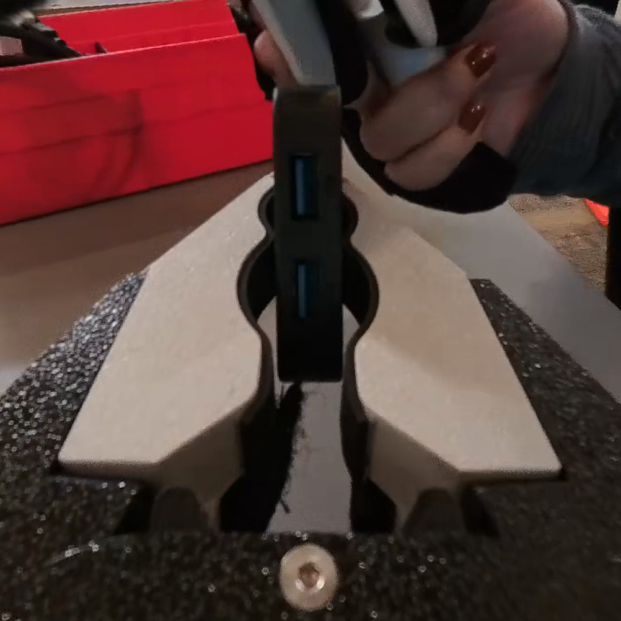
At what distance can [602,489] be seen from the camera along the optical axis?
66mm

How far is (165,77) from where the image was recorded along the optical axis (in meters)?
0.307

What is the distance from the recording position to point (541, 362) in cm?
8.1

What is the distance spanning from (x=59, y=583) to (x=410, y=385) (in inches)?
1.91

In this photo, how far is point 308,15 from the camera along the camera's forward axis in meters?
0.126

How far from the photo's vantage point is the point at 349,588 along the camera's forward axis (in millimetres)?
54

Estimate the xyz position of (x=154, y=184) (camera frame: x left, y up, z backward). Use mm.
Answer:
(117, 98, -361)

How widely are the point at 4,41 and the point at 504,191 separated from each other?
35.0 centimetres

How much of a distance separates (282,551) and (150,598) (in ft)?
0.043

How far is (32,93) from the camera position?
28.0 centimetres

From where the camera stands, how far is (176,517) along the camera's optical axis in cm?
6.2

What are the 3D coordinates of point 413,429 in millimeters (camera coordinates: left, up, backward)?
(-14, -15, -72)

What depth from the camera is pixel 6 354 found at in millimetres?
243
